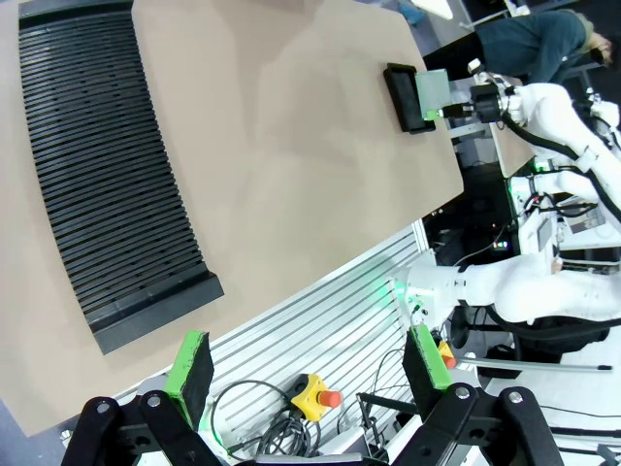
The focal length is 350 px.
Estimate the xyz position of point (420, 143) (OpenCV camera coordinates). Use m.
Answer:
(0.294, -0.253, 0.883)

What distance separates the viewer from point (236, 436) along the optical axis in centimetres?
64.0

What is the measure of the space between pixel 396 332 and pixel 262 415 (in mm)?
478

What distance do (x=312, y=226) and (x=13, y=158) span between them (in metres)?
0.49

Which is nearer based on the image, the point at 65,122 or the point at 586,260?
the point at 65,122

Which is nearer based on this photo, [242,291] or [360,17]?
[242,291]

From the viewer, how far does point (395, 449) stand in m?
0.87

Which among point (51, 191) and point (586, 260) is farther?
point (586, 260)

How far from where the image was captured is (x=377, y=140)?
0.77 m

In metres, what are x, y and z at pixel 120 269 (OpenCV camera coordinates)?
(-0.234, 0.038, 0.391)

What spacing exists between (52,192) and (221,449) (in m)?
0.50

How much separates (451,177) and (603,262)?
4901mm

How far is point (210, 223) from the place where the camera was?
1.639 ft

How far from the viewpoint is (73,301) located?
0.36 meters

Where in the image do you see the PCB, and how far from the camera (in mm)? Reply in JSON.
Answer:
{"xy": [434, 89], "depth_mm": 780}

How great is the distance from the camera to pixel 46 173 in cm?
33.8

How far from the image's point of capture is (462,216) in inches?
79.50

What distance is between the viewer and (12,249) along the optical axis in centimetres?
31.2
